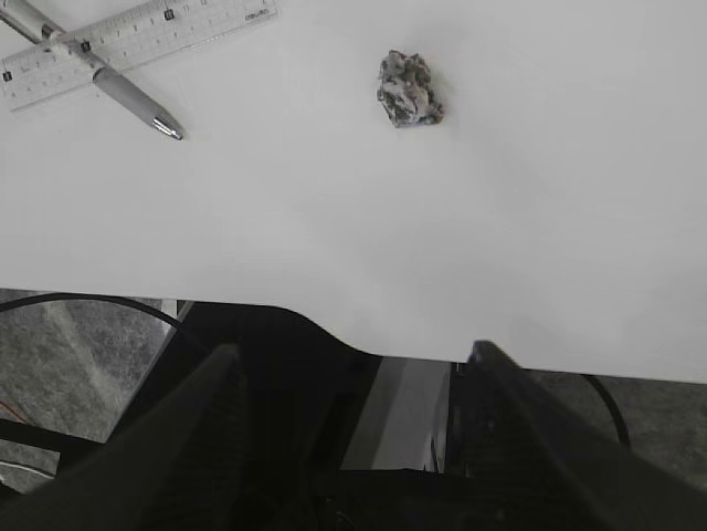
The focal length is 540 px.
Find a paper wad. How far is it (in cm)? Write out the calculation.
Location: (410, 89)
Endpoints: (378, 99), (431, 80)
Size in pixels = √((431 − 378)² + (99 − 80)²) = 56 px
Real size ≈ 2.7 cm
Distance = focal length × real size / size in pixels = 540 × 2.7 / 56 = 26.0 cm
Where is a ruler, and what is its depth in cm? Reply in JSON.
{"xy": [133, 40], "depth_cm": 29.1}
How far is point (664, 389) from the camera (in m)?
1.04
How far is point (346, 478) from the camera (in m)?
0.34
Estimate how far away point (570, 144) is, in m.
0.26
